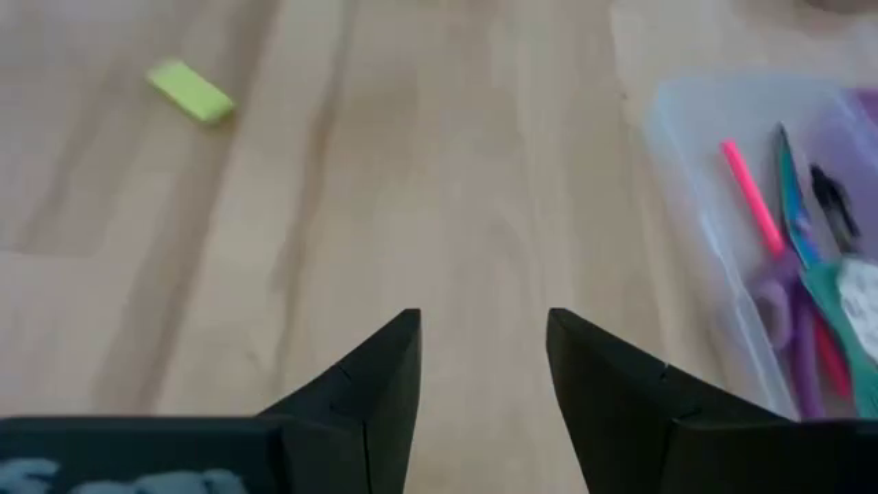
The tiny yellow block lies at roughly 9 inches from the camera.
